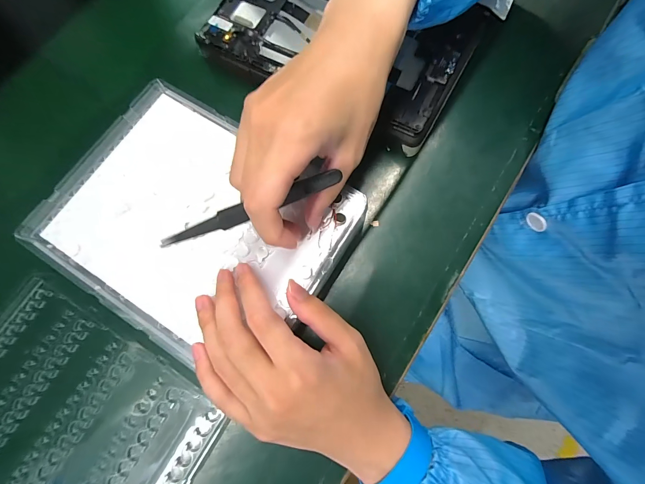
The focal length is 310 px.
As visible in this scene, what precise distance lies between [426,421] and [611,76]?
903 millimetres

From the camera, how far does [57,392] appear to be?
25.2 centimetres

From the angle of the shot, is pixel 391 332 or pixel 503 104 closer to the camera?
pixel 391 332

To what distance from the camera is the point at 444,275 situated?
0.862ft

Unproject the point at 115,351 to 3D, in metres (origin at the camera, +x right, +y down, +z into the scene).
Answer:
(-0.174, 0.092, 0.257)

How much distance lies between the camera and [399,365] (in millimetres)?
248

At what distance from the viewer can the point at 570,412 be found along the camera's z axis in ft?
0.739

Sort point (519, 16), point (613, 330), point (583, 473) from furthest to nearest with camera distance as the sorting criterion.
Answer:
point (519, 16), point (583, 473), point (613, 330)

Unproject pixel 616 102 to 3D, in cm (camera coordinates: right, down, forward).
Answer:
(21.1, -10.0, 21.9)

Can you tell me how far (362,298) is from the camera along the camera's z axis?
26.3 centimetres

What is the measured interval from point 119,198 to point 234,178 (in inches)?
4.65

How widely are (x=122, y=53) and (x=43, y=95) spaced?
0.317ft

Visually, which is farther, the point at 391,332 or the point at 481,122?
the point at 481,122

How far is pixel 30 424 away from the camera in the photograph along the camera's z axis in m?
0.246

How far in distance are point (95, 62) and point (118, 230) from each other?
25.1 centimetres

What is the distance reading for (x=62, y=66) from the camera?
0.350 m

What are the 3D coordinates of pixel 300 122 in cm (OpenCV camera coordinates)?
(-1.1, -6.3, 16.2)

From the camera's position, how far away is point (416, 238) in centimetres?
27.3

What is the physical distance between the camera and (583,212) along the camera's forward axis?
23.4 centimetres

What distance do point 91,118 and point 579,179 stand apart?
1.570 feet

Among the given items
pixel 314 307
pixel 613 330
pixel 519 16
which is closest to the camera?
pixel 314 307

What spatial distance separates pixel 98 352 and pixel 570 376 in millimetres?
386
